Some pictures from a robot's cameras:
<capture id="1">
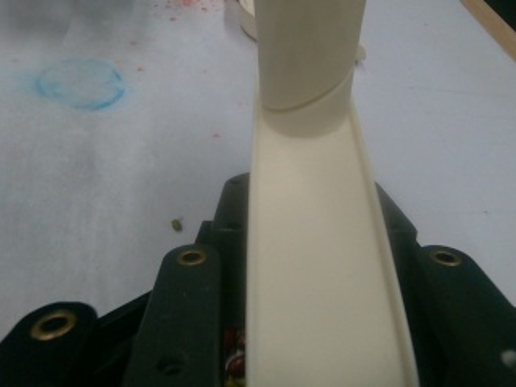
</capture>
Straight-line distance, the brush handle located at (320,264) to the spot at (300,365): 0.8 in.
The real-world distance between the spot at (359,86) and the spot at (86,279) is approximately 8.8 in.
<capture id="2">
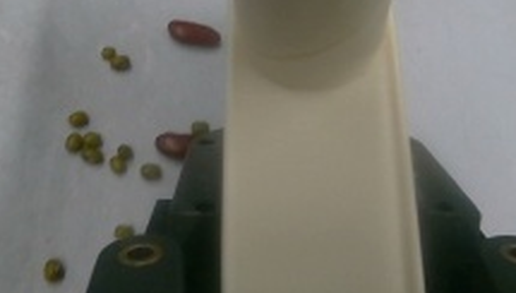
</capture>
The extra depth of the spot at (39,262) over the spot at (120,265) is 2.1 in.
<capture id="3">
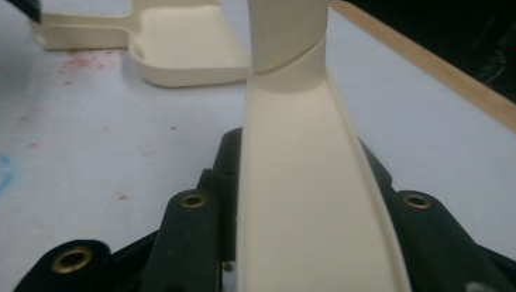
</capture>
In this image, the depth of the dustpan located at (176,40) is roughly 12.0 in.
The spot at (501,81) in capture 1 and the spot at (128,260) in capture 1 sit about 13.9 in from each other.
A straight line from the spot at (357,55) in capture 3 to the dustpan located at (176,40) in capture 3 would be 7.6 in long.
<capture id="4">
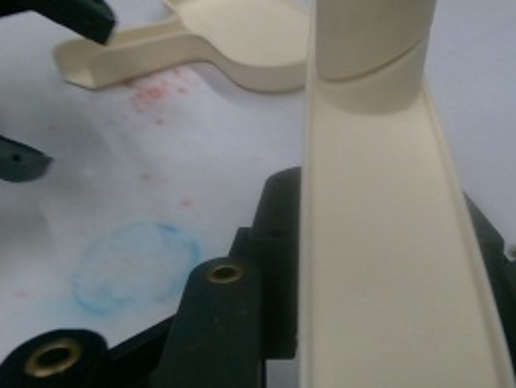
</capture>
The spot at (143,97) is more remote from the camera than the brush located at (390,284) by 7.9 in.
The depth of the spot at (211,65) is 11.5 in.
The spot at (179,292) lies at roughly 6.6 in from the camera.
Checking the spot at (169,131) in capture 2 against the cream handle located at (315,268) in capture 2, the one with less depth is the cream handle located at (315,268) in capture 2.
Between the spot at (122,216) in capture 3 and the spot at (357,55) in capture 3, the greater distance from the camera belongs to the spot at (357,55) in capture 3.
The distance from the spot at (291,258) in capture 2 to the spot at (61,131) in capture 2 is 3.6 in.
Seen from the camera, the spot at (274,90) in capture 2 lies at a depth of 3.6 in.
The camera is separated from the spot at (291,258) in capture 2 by 3.0 in.
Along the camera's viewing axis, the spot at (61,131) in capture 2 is 5.6 in out.
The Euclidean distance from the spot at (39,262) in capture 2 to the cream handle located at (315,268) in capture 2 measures 3.1 in.
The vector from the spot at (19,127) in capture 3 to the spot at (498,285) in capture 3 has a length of 9.6 in.
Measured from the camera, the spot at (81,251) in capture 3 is 2.5 in away.
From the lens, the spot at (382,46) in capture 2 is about 3.7 in away.
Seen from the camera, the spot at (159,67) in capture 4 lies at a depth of 11.4 in.
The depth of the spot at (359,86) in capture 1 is 10.4 in.
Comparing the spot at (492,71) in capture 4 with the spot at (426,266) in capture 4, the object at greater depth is the spot at (492,71) in capture 4.
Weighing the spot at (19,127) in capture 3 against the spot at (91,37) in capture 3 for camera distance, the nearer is the spot at (19,127) in capture 3.
